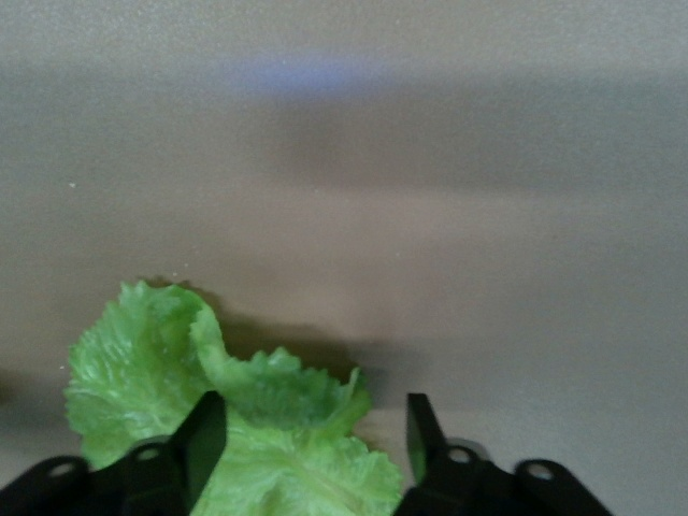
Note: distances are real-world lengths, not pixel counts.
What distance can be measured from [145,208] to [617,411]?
0.199 metres

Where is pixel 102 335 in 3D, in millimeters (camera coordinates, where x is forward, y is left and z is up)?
(146, 86, -27)

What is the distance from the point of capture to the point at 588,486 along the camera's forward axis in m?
0.191

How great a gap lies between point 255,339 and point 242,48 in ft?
0.325

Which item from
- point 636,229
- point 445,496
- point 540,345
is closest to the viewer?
point 445,496

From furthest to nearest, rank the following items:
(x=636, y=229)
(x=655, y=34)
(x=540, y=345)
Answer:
(x=540, y=345), (x=636, y=229), (x=655, y=34)

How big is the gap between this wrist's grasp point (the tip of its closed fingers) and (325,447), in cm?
1.4

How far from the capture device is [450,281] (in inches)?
5.76

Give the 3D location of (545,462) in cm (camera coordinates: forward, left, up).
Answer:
(10.3, -5.0, -5.1)

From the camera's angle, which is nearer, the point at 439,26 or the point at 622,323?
the point at 439,26

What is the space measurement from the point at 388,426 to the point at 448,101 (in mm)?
130

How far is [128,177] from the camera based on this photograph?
5.22 inches

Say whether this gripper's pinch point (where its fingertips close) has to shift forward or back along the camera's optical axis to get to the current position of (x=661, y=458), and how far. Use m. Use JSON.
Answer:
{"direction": "forward", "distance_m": 0.019}

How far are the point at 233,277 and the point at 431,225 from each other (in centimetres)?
7.1

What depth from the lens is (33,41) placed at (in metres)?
0.116

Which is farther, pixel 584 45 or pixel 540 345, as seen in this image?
pixel 540 345

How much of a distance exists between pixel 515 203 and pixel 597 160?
0.088 ft

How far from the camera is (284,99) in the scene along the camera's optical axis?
12.2cm

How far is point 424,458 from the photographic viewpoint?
0.119 m

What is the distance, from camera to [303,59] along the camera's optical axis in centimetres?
11.7

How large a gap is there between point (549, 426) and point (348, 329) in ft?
0.324

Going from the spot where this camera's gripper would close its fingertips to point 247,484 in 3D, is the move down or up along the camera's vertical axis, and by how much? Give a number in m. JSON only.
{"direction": "down", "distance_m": 0.031}

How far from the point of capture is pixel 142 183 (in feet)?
0.438

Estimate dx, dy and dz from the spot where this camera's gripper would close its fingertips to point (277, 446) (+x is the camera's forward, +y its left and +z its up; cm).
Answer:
(-0.1, 1.6, -1.4)

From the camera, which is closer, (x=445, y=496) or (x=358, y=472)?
(x=445, y=496)

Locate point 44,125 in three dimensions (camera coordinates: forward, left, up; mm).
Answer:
(126, 92, 41)

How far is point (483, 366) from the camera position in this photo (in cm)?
16.2
